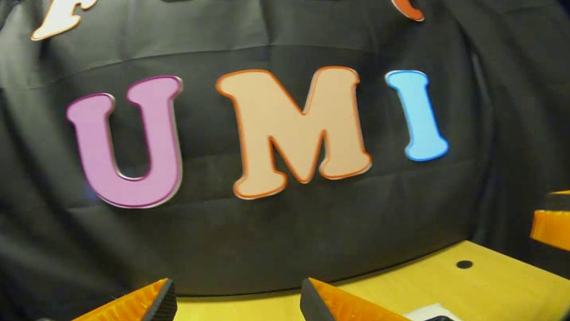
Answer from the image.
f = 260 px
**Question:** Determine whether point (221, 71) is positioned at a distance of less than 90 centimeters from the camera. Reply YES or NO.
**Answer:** YES

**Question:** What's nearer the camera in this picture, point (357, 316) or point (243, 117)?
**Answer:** point (357, 316)

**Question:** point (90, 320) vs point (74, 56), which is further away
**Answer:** point (74, 56)

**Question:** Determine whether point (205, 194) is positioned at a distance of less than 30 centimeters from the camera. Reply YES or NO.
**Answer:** NO

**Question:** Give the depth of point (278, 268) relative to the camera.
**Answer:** approx. 57 centimeters

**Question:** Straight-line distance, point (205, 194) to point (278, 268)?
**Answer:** approx. 28 centimeters

